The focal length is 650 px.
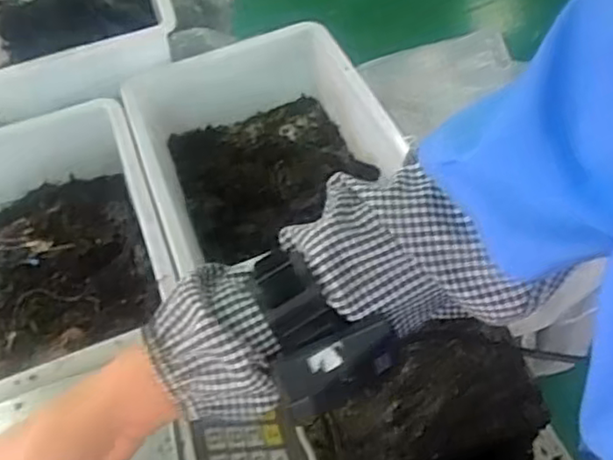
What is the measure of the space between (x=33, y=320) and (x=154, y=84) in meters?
0.35

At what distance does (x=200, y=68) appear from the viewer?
870 mm

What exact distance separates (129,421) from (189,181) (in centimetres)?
49.0

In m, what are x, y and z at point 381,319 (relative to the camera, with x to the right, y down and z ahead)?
(0.042, 0.049, 0.365)

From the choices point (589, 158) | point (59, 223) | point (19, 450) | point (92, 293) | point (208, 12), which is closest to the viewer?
point (589, 158)

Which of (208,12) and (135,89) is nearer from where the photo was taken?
(135,89)

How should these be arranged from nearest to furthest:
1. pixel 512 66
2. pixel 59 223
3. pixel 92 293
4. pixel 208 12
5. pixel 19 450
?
pixel 19 450, pixel 92 293, pixel 59 223, pixel 208 12, pixel 512 66

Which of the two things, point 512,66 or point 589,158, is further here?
point 512,66

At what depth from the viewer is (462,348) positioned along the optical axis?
22.33 inches

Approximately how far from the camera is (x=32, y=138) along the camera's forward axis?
2.699 ft

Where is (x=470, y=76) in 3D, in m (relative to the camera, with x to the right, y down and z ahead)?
(0.358, -0.334, 1.396)

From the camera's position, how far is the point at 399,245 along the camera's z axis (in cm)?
36.4

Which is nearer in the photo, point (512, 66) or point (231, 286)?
point (231, 286)

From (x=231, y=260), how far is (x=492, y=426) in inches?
13.77

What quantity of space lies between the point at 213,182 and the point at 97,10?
36.0 centimetres

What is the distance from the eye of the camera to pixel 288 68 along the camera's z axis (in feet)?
2.94

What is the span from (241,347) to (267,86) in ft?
1.98

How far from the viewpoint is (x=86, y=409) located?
358 mm

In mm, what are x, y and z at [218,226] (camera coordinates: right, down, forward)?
(-100, -4, 764)

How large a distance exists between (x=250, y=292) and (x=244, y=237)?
393 mm

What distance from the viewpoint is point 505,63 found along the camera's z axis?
4.518 ft

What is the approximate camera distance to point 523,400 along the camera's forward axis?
53.9 cm

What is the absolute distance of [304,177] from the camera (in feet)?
2.65
